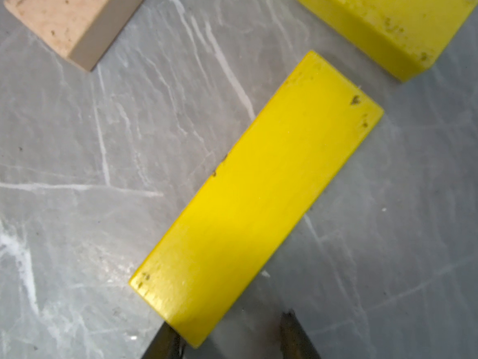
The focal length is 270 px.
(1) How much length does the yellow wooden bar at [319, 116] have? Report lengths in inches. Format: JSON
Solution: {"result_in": 3.6}
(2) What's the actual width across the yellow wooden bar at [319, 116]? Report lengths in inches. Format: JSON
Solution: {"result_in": 1.2}
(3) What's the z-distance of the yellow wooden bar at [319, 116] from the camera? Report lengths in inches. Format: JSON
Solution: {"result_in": 3.4}
